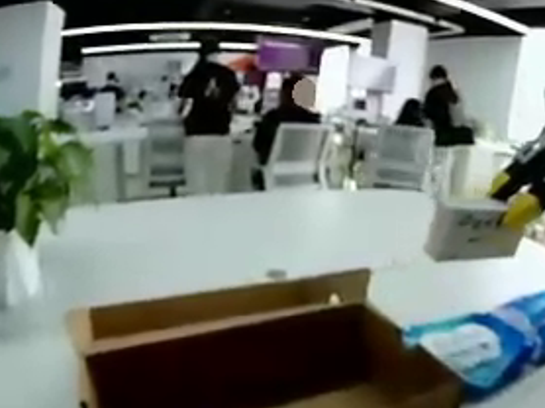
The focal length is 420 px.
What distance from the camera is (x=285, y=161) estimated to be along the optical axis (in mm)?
2941

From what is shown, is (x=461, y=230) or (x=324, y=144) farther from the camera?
(x=324, y=144)

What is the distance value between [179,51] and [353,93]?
3.748 meters

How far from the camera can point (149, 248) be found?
0.813 meters

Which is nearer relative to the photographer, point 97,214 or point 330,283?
point 330,283

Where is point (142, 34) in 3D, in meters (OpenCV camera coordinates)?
(-2.328, -2.896, 6.418)

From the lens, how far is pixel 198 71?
293.2cm

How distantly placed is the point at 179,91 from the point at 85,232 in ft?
7.596

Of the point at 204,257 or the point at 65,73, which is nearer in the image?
the point at 204,257

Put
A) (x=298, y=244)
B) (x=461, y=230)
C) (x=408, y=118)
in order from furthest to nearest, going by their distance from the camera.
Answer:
1. (x=408, y=118)
2. (x=298, y=244)
3. (x=461, y=230)

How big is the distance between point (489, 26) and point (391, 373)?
667.2cm

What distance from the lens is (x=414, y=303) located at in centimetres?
59.1

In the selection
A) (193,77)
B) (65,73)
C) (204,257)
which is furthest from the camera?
(65,73)

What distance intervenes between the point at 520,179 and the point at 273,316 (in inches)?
11.88

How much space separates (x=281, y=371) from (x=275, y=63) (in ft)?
11.205

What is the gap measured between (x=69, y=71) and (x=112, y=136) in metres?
3.780

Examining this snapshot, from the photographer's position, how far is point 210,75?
2.918 meters

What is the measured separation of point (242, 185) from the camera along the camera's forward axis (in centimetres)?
321.7

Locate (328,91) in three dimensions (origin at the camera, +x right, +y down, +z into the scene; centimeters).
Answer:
(72.1, -160.7, 572.0)

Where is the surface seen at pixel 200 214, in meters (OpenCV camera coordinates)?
(-0.180, 0.022, 1.033)

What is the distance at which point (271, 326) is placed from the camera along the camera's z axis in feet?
1.243

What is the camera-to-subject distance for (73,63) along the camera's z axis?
610.3 cm

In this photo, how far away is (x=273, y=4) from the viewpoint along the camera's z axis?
637.2 centimetres
